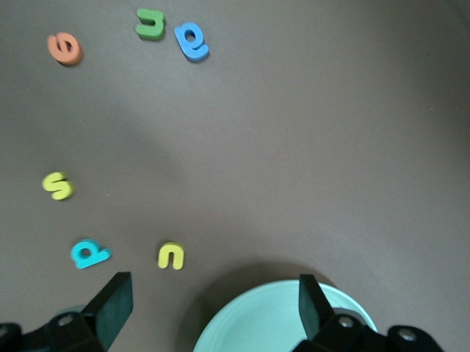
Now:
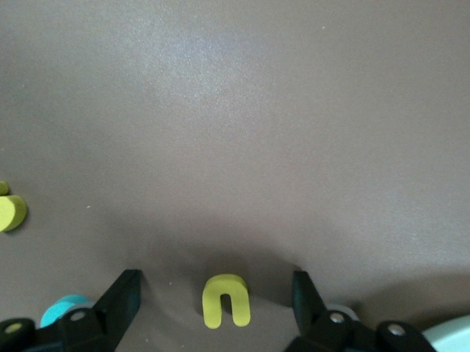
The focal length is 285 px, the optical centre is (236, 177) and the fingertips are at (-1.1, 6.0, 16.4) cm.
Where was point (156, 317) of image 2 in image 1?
[132, 261]
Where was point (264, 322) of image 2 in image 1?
[189, 269]
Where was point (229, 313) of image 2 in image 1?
[171, 262]
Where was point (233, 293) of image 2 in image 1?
[175, 252]
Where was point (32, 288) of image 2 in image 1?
[69, 232]
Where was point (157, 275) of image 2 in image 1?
[137, 238]
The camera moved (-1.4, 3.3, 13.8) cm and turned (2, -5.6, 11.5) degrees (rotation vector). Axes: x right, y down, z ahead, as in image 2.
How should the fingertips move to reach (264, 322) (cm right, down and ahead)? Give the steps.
Same point in image 1: (189, 269)
Lens distortion: small
Corrected for the turn = (189, 269) rotated by (-2, 5.6, -11.5) degrees = (237, 284)
Disparity in y = 284 - 322 = -38 px
Pixels from centre = 284 - 177 = 107 px
Depth = (focal length × move down - pixels from centre × move ahead) / disparity = (285 × 3.3 - 107 × 13.8) / (-38) = (940.5 - 1476.6) / (-38) = -536.1 / (-38) = 14.1 cm
Right of the camera = (x - centre x) × depth / focal length = (264 - 236) × 14.1 / 285 = 1.4 cm
Down from the camera = (y - centre y) × depth / focal length = (322 - 177) × 14.1 / 285 = 7.2 cm
Offset = (right, down, depth) - fingertips = (1.4, 7.2, 14.1) - (-1.1, 6.0, 16.4) = (2.5, 1.2, -2.3) cm
Would closing now pinch that exact spot? maybe
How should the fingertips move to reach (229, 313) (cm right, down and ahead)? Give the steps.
Same point in image 1: (171, 262)
Lens distortion: small
Corrected for the turn = (171, 262) rotated by (-2, 5.6, -11.5) degrees = (218, 280)
Disparity in y = 280 - 313 = -33 px
Pixels from centre = 280 - 177 = 103 px
Depth = (focal length × move down - pixels from centre × move ahead) / disparity = (285 × 3.3 - 103 × 13.8) / (-33) = (940.5 - 1421.4) / (-33) = -480.9 / (-33) = 14.6 cm
Right of the camera = (x - centre x) × depth / focal length = (229 - 236) × 14.6 / 285 = -0.4 cm
Down from the camera = (y - centre y) × depth / focal length = (313 - 177) × 14.6 / 285 = 7.0 cm
Offset = (right, down, depth) - fingertips = (-0.4, 7.0, 14.6) - (-1.1, 6.0, 16.4) = (0.7, 1.0, -1.8) cm
Would closing now pinch that exact spot? yes
